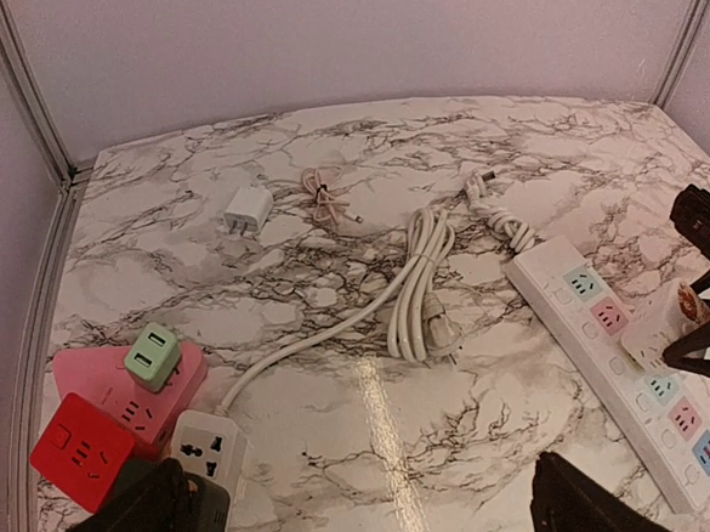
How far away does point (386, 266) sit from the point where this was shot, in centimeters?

around 40.4 centimeters

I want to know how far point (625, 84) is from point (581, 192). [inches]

around 17.0 inches

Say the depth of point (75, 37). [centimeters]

around 39.5 centimeters

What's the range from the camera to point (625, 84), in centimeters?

around 68.0 centimeters

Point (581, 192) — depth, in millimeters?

around 491 millimeters

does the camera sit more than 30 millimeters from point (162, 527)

yes

